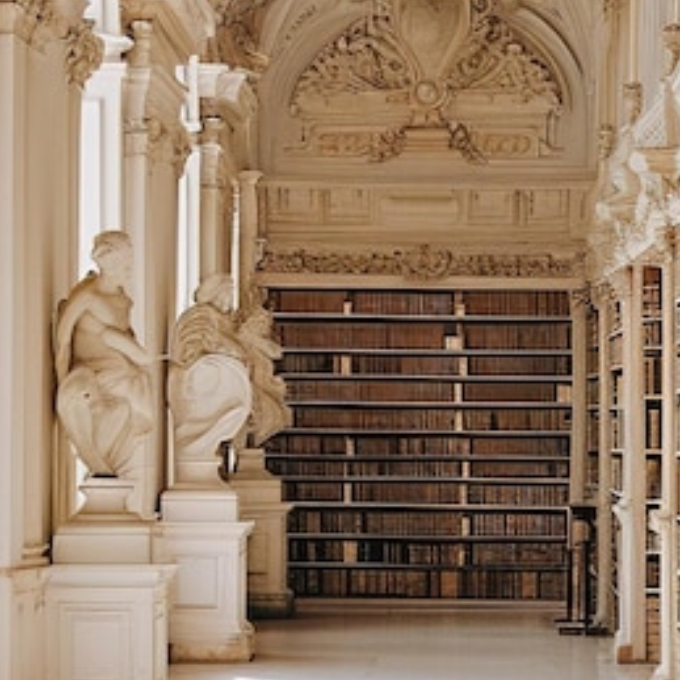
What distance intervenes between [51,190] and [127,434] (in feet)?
4.45

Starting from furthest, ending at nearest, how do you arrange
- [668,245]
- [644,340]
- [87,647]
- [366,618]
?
[366,618] → [644,340] → [668,245] → [87,647]

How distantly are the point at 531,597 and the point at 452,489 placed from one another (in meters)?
1.40

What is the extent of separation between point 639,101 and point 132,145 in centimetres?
427

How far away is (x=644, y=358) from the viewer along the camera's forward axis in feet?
51.6

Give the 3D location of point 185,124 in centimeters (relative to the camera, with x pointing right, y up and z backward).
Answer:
(-132, 183, -1763)

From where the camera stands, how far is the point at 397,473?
71.7ft

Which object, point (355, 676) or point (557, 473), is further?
point (557, 473)

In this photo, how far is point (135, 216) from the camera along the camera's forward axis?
14.9 m

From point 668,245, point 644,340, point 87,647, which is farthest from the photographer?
point 644,340

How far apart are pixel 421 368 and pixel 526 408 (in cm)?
121

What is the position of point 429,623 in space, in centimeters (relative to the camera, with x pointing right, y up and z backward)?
(83, -262, -1908)

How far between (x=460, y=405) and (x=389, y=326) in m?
1.20

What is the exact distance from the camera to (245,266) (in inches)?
847

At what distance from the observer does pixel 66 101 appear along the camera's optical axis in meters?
11.5

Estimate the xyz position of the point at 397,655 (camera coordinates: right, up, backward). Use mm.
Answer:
(452, -2455, -16088)

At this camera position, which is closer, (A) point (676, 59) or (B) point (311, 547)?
(A) point (676, 59)

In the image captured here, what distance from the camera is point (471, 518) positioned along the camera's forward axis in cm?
2171

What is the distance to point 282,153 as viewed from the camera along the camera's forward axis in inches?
893

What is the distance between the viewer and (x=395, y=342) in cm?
2212

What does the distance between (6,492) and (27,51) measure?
2.23 meters

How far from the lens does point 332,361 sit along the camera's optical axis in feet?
72.3

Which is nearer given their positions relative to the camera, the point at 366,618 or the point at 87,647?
the point at 87,647
